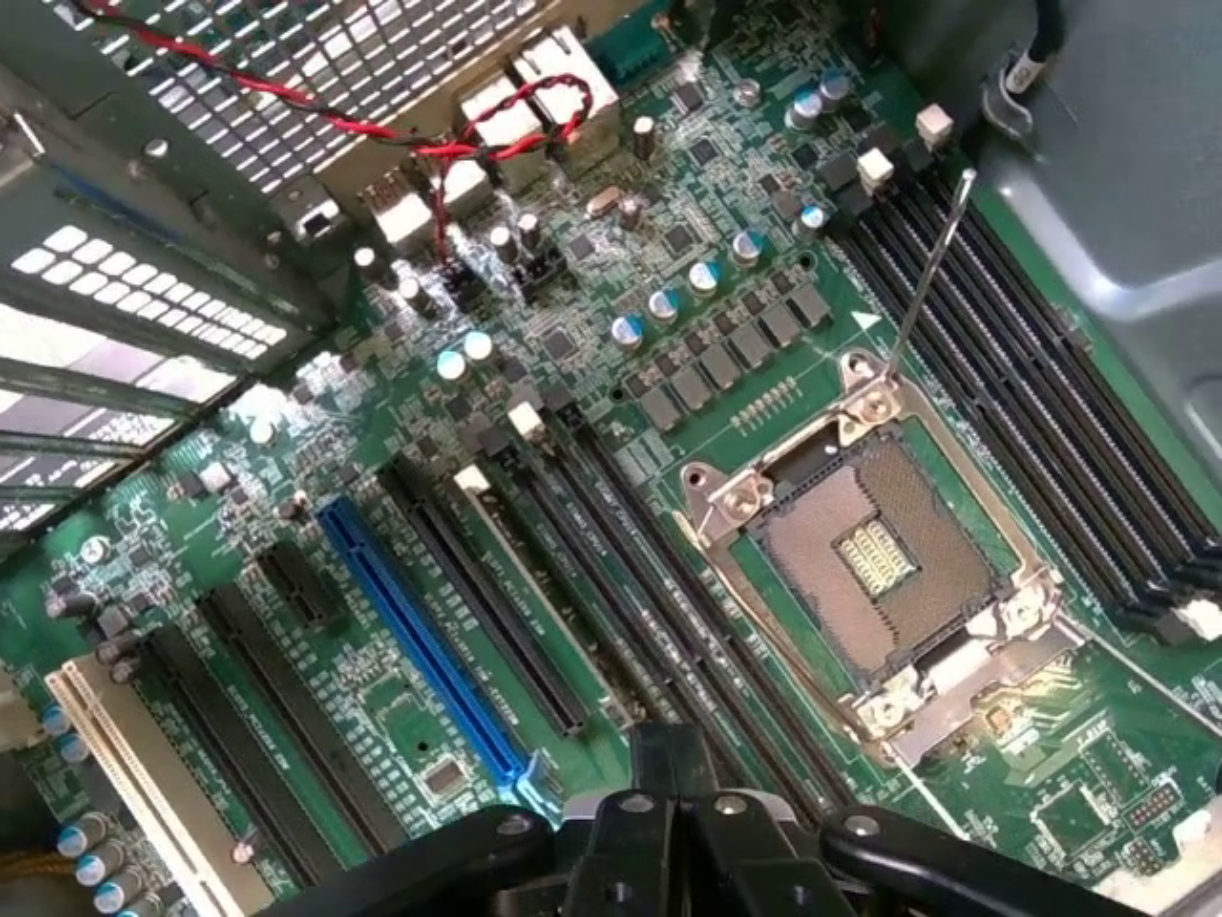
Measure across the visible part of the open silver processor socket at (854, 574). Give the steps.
Real size: about 7.8 cm
Edges: (767, 639), (985, 478)
Size in the image = sqrt((985 - 767)^2 + (639 - 478)^2) = 271 px
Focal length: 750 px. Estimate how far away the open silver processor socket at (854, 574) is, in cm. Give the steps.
Distance = focal length * real size / size in the image = 750 * 7.8 / 271 = 21.6 cm
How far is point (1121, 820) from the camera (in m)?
0.21
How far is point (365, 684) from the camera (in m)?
0.21
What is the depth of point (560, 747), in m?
0.21
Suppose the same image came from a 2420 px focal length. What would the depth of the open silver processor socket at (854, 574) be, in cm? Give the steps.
Distance = focal length * real size / size in the image = 2420 * 7.8 / 271 = 69.7 cm
